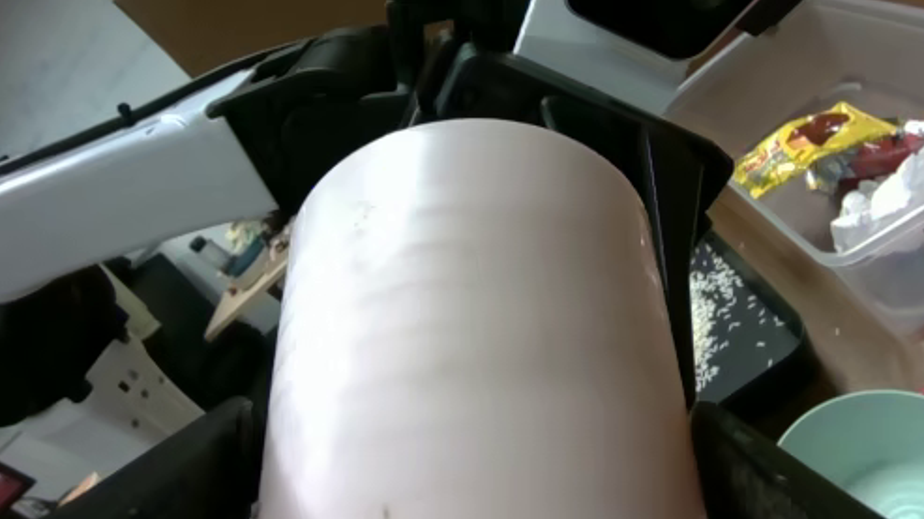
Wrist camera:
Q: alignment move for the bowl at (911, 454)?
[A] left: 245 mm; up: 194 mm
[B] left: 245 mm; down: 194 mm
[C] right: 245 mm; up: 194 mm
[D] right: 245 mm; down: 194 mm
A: D
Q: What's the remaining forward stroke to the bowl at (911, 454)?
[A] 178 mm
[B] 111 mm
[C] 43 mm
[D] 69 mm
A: A
